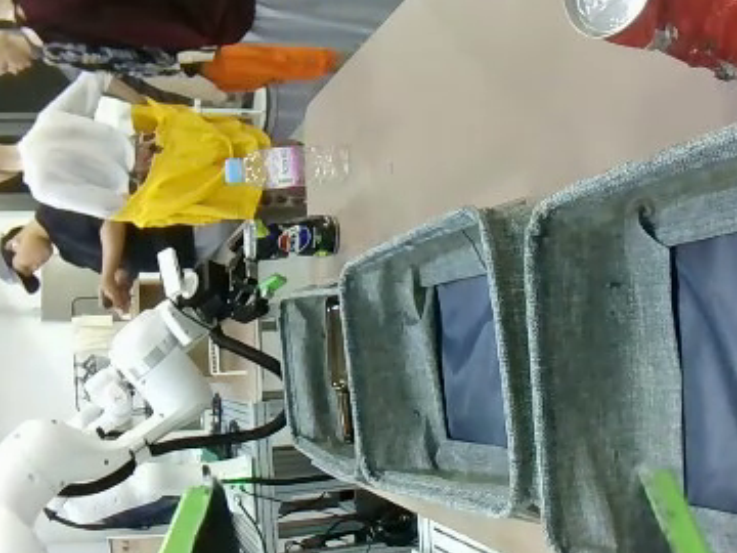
Input: Does pixel (385, 175) fall at a range of less than 40 cm from the camera? Reply YES or NO.
Output: NO.
Input: Which of pixel (5, 394) and pixel (338, 93) is at the greater distance from the camera? Tell me briefly.
Output: Farther: pixel (5, 394)
Input: Guess how far pixel (437, 386) is from the lens. Answer in a sentence.
Output: Pixel (437, 386) sits about 73.1 cm away.
Input: Check if pixel (392, 543) is closer to camera than pixel (322, 222). Reply YES or NO.
Output: NO.
Input: Could you estimate how far pixel (351, 529) is from the camera? Answer in a sentence.
Output: Pixel (351, 529) sits about 264.7 cm away.
Input: What's the straight distance from pixel (385, 175) over to pixel (392, 543)? Answer in a sentence.
Output: It's about 196.0 cm.
